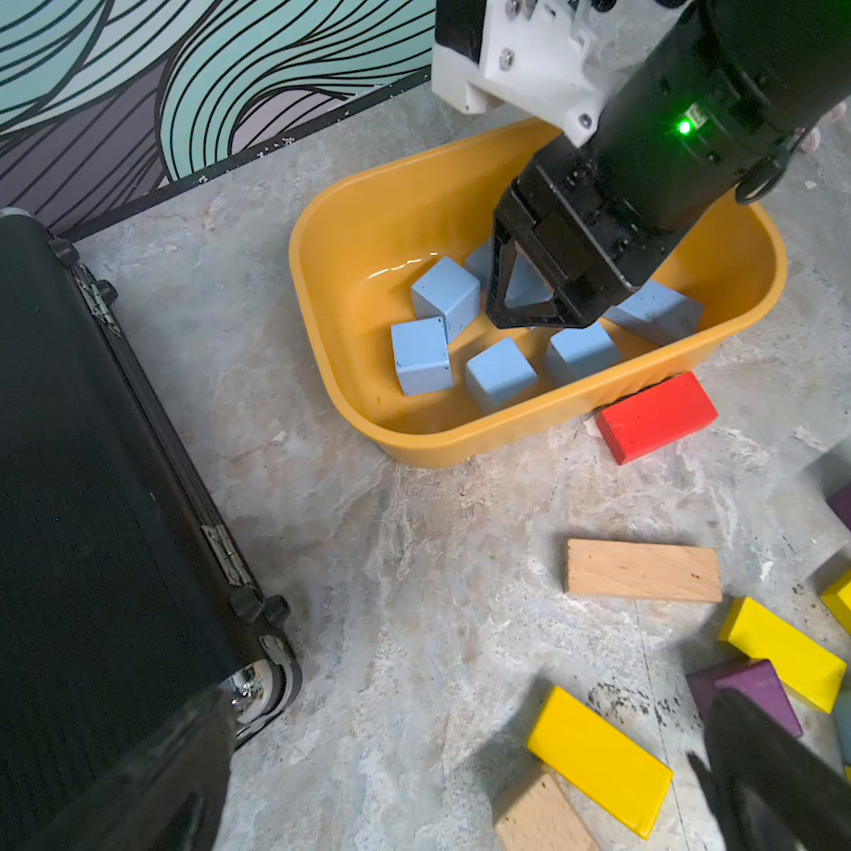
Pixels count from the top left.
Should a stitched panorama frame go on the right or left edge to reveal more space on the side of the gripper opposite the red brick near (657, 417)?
left

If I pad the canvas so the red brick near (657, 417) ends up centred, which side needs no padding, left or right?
left

